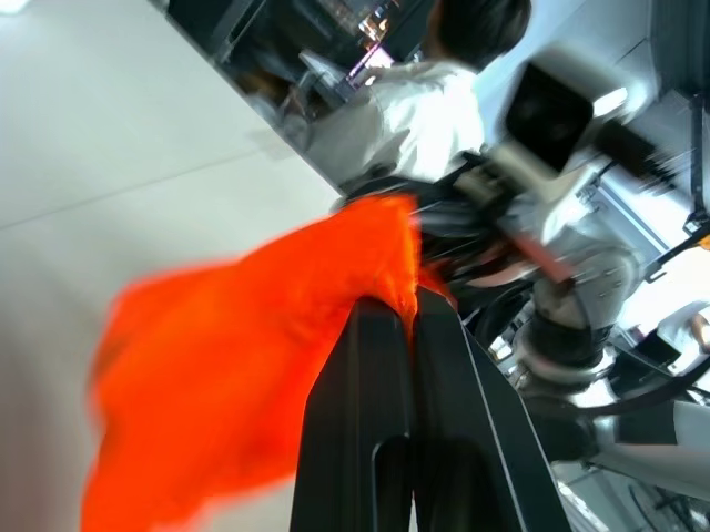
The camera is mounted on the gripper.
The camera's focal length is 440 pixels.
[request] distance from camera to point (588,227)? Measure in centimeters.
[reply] 24.0 centimeters.
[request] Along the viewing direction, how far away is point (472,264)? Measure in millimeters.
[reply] 199 millimeters.
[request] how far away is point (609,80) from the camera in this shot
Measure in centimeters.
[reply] 15.0 centimeters.
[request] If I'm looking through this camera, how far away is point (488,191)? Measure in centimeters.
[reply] 19.0 centimeters.
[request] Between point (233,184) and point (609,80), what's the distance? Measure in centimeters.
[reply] 41.7 centimeters.
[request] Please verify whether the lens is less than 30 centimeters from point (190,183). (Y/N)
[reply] N.
